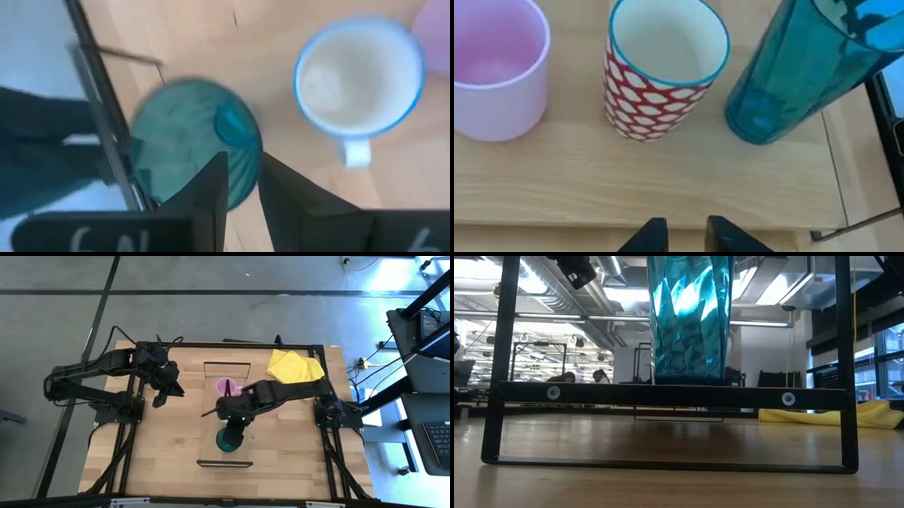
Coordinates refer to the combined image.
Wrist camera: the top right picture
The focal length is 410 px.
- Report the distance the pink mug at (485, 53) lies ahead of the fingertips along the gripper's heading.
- 9.3 in forward.
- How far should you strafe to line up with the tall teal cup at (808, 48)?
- Should be 3.7 in to the right.
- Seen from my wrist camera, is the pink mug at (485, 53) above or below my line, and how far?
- About 1.1 in up.
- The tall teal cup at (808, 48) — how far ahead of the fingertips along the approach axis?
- Around 7.1 in to go.
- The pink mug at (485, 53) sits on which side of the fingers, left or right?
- I'm going with left.
